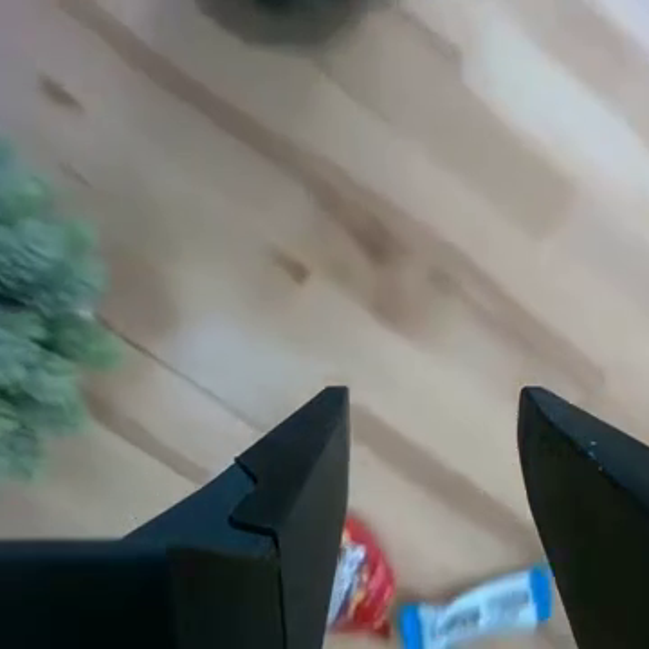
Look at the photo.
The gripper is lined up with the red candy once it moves 1.1 inches to the left and 7.3 inches down.
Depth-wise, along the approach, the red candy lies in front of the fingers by 5.8 inches.
